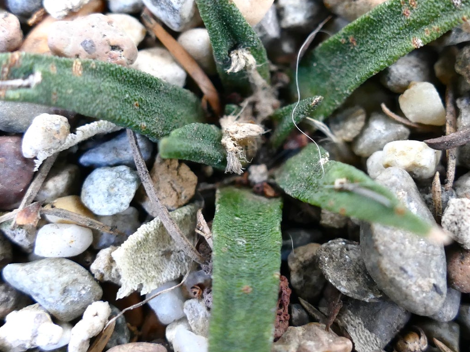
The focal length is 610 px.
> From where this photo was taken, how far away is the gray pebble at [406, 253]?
7.3 centimetres.
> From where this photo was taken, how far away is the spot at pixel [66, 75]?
6.9 centimetres.
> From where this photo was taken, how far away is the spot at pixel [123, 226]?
8.3 centimetres.
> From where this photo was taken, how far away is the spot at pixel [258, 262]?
7.1 centimetres.
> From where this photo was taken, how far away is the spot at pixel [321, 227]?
8.6 centimetres.
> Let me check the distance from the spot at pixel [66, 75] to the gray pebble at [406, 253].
Just about 4.5 centimetres.
